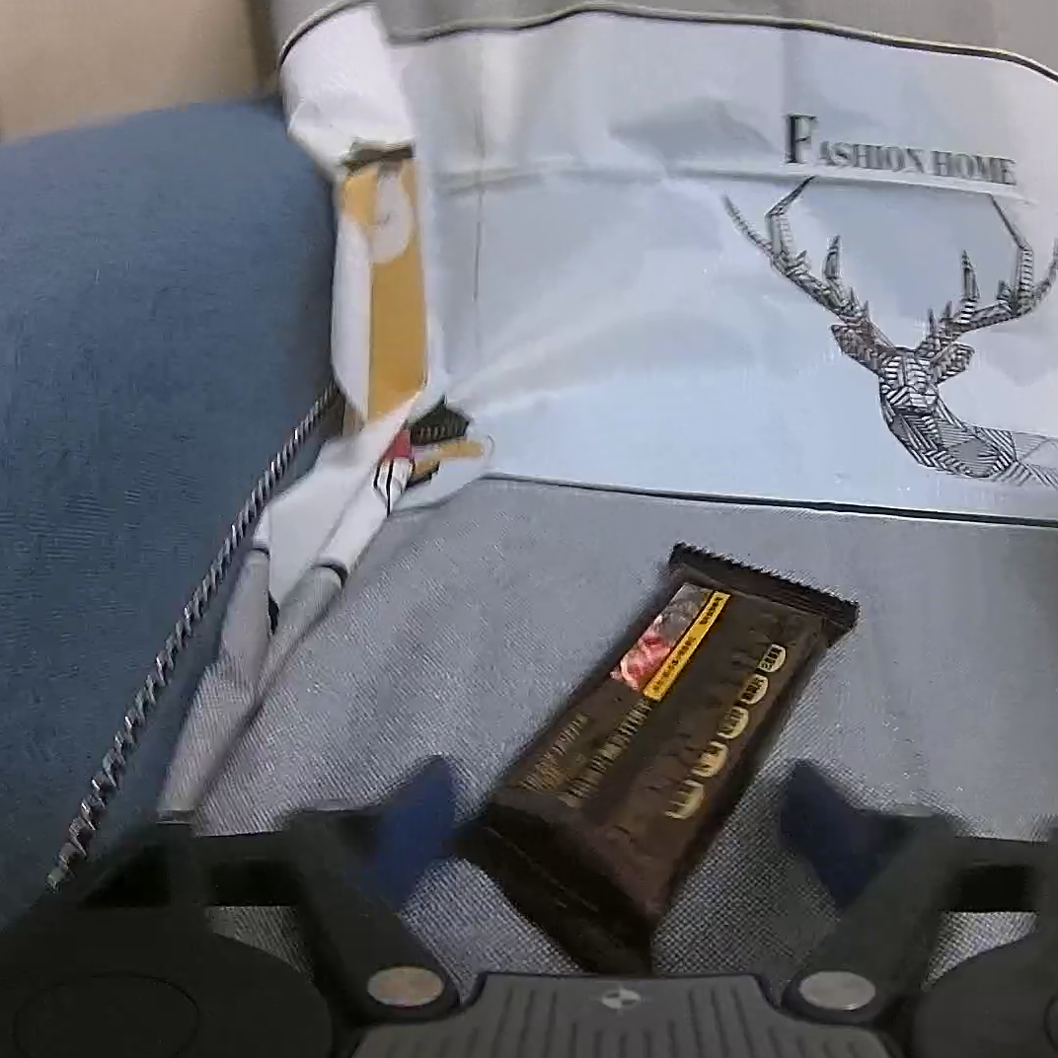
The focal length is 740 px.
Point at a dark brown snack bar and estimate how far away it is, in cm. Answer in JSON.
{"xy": [673, 717], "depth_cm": 16.4}
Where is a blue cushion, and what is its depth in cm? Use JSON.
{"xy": [54, 382], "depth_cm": 10.9}
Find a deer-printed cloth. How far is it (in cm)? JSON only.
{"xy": [844, 282], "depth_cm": 34.3}
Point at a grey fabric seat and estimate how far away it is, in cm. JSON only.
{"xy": [961, 650], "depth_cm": 20.1}
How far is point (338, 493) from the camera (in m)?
0.25
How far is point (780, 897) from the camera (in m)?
0.14
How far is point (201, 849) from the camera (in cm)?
7.7
